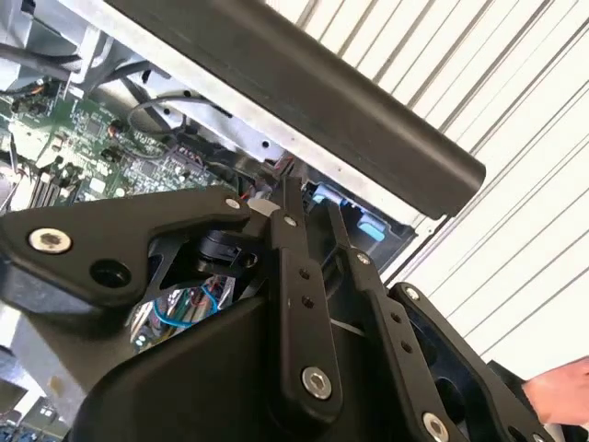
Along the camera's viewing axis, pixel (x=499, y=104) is 315 millimetres out.
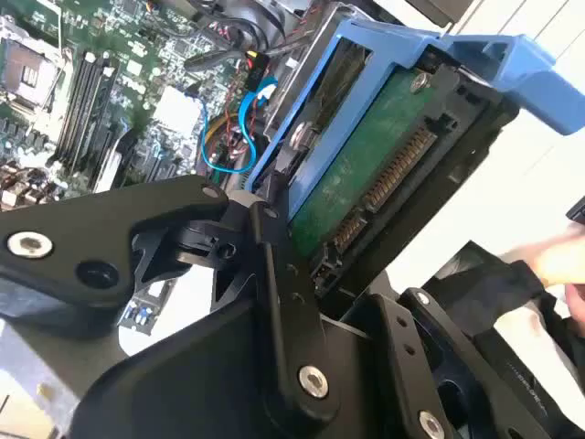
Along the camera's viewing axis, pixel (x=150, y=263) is 98 millimetres out.
